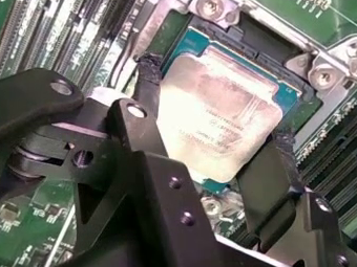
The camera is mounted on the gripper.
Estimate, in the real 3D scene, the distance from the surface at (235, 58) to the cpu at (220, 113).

1.9cm

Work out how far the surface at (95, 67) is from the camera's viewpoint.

14.7cm

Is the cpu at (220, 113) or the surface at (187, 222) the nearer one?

The surface at (187, 222)

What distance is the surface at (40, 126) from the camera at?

9.5cm

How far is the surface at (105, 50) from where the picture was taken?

14.4cm

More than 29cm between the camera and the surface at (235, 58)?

No

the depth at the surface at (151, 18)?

13.8cm

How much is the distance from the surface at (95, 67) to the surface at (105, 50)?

0.8cm

